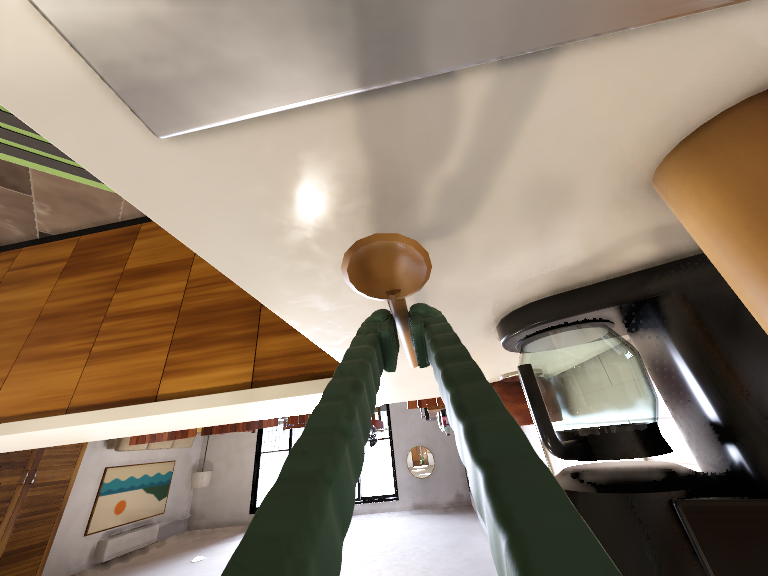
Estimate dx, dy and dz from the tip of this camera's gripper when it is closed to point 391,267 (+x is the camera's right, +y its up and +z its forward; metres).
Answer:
(-0.012, 0.048, -0.064)

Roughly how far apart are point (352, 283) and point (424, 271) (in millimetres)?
42

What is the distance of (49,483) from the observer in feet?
11.081

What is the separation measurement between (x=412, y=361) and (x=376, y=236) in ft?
0.807

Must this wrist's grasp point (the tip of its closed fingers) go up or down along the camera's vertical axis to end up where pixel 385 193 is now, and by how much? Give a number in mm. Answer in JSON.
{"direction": "up", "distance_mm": 95}

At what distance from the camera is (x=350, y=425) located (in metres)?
0.107

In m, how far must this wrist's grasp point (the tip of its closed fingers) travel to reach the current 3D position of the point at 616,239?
0.206

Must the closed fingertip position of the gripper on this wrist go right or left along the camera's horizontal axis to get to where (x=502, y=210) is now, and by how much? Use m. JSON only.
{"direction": "right", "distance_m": 0.068}

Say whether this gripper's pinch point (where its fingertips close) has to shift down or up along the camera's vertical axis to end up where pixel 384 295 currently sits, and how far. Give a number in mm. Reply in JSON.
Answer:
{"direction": "up", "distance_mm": 31}

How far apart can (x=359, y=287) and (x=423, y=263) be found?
0.042 meters

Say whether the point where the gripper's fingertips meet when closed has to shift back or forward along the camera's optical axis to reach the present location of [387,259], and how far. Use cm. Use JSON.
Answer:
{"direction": "back", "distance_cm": 7.1}

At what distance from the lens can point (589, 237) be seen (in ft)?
0.792

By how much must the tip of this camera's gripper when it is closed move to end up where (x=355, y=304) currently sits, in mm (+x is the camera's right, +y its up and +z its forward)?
(-48, 18, 80)

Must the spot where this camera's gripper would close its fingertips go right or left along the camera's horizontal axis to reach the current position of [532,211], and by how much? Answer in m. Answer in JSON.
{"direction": "right", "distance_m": 0.092}

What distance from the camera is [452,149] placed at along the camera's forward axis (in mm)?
153

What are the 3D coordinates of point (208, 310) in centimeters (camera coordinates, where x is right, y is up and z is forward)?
(-63.4, -8.1, 101.5)

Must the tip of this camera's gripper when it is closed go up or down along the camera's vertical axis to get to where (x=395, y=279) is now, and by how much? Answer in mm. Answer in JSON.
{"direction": "up", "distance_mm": 41}

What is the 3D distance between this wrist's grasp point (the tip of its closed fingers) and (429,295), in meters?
0.091

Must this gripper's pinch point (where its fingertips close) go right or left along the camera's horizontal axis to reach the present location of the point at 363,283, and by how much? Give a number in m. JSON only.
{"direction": "left", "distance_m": 0.028}

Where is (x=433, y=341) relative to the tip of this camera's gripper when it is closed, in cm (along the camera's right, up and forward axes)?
(1.3, 0.5, -6.5)
